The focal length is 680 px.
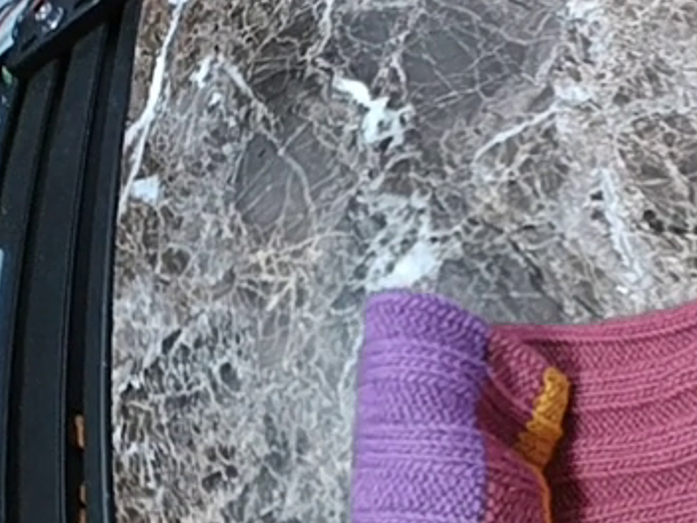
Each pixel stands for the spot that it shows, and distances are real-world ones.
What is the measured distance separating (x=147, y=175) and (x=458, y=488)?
14.4 centimetres

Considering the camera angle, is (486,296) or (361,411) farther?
(486,296)

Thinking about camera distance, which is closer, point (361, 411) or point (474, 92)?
point (361, 411)

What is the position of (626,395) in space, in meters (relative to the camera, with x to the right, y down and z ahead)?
(0.042, 0.020, 0.095)

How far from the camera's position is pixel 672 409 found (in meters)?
0.090

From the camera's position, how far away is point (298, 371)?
0.449 feet

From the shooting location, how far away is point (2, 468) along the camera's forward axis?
0.573 ft

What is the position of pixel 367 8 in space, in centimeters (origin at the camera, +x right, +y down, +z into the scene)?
(0.4, -6.8, 17.6)

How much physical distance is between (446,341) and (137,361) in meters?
0.098

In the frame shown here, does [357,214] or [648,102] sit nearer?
[648,102]

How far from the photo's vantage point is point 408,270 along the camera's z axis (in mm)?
133

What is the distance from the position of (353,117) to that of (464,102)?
0.028 m

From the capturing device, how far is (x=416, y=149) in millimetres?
146

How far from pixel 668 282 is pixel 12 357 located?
0.182 meters

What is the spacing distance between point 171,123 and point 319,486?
122 mm

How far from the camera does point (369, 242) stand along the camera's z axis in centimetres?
14.1

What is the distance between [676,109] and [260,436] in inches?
4.14

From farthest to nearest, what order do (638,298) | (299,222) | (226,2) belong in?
(226,2)
(299,222)
(638,298)

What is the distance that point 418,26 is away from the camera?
0.163 meters

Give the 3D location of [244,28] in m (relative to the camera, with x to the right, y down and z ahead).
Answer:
(-0.033, -0.072, 0.201)

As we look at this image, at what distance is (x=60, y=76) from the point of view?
0.267m

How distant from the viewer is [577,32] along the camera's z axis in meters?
0.138

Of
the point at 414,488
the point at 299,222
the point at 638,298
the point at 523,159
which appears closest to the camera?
the point at 414,488
